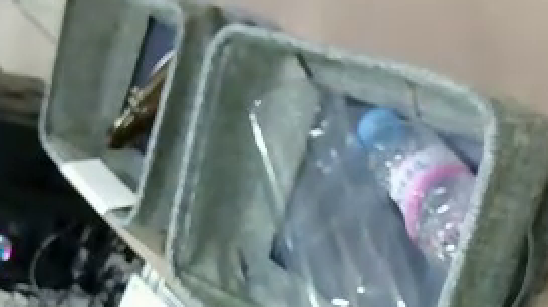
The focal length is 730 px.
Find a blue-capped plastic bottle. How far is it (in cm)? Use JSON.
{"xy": [430, 183], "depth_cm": 44.9}
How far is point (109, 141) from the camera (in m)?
0.87
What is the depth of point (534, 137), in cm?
39.3
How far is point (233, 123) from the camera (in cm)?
60.9
